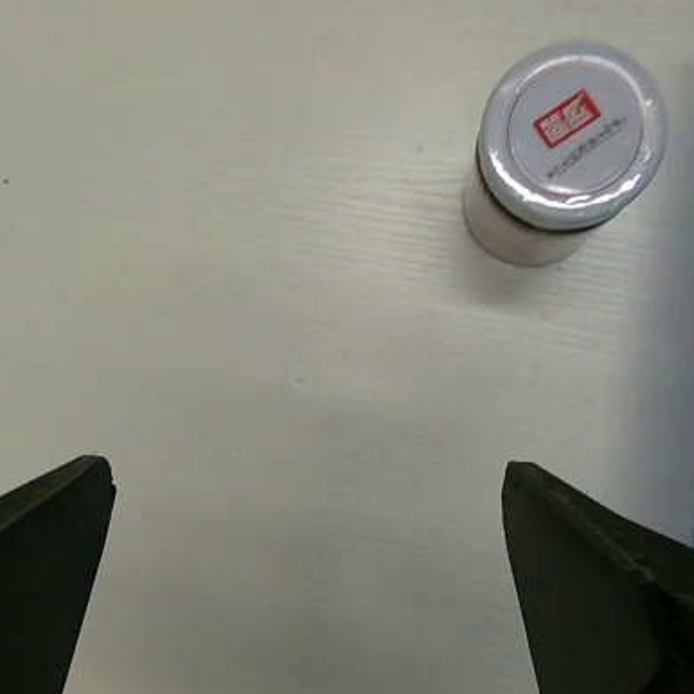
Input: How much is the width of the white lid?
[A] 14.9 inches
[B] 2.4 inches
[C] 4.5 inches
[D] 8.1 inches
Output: [B]
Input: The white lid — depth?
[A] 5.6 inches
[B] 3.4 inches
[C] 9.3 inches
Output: [C]
